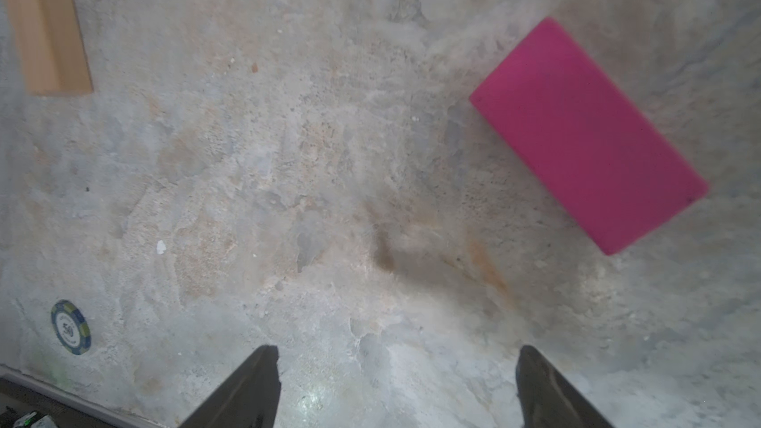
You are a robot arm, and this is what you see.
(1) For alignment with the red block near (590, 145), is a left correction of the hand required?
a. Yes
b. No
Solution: b
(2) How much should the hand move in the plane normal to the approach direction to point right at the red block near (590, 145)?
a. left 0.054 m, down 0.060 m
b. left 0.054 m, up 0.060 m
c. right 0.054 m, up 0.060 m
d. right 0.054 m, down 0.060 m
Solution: c
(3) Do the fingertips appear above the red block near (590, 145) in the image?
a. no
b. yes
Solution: a
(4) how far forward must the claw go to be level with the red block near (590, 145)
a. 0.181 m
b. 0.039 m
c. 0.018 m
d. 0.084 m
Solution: c
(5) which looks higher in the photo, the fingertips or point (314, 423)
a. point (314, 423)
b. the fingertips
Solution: b
